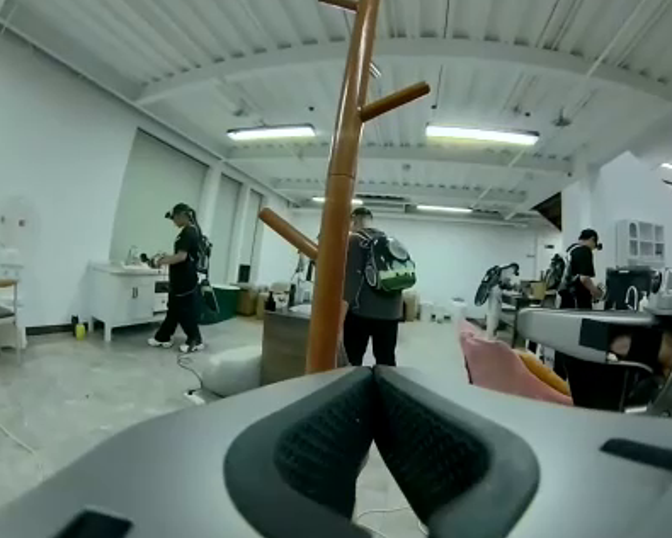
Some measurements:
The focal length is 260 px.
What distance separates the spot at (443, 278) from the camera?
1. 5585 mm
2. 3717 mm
1. 5585 mm

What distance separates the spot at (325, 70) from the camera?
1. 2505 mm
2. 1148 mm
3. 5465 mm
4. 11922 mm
1. 2505 mm

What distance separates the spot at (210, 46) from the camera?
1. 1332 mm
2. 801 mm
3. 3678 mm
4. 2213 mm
4. 2213 mm

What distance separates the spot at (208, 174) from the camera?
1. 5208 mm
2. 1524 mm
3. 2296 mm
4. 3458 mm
1. 5208 mm

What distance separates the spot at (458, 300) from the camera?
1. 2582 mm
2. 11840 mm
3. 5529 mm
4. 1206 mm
3. 5529 mm

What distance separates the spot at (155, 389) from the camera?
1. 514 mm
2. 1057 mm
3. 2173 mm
3. 2173 mm

